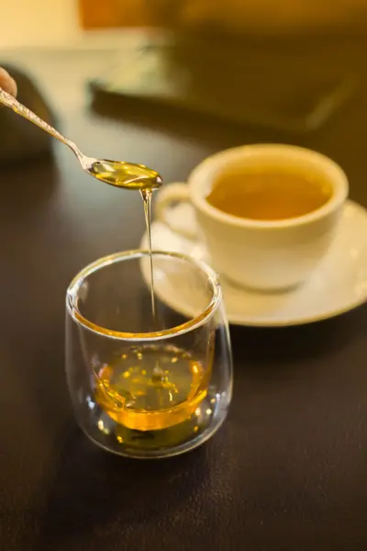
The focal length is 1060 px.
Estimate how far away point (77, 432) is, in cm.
53.5
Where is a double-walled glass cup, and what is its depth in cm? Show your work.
Pixel: (147, 354)
Opposite edges: (138, 251), (158, 456)
Apparent size = √((158 - 138)² + (456 - 251)²) = 206 px
Physical size ≈ 10.6 cm
Distance = focal length × physical size / apparent size = 1060 × 10.6 / 206 = 54.5 cm
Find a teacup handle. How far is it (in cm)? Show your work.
Pixel: (169, 211)
Opposite edges: (166, 186), (191, 239)
Apparent size = √((191 - 166)² + (239 - 186)²) = 59 px
Physical size ≈ 3.6 cm
Distance = focal length × physical size / apparent size = 1060 × 3.6 / 59 = 64.7 cm
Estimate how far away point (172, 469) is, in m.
0.513
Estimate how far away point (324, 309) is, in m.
0.591
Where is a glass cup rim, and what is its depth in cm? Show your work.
Pixel: (141, 335)
Opposite edges: (66, 297), (220, 295)
Apparent size = √((220 - 66)² + (297 - 295)²) = 154 px
Physical size ≈ 7.5 cm
Distance = focal length × physical size / apparent size = 1060 × 7.5 / 154 = 51.6 cm
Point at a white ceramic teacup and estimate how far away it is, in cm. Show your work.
Pixel: (259, 238)
Opposite edges: (156, 208), (336, 227)
Apparent size = √((336 - 156)² + (227 - 208)²) = 181 px
Physical size ≈ 10.2 cm
Distance = focal length × physical size / apparent size = 1060 × 10.2 / 181 = 59.7 cm
